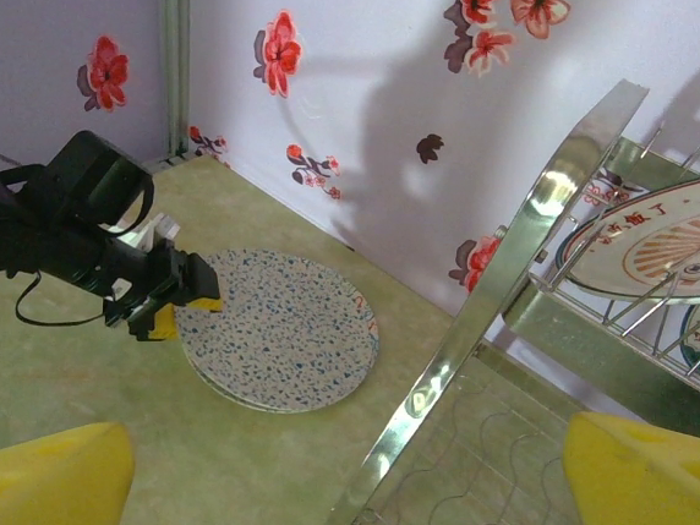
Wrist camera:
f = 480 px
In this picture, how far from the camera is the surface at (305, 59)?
25.9 inches.
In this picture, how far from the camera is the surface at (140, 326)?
18.8 inches.
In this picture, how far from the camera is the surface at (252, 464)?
19.3 inches.
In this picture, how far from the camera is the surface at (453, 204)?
24.8 inches.
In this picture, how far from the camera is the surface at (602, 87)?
18.6 inches.
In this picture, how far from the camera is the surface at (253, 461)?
19.4 inches.
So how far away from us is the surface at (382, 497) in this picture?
19.4 inches.
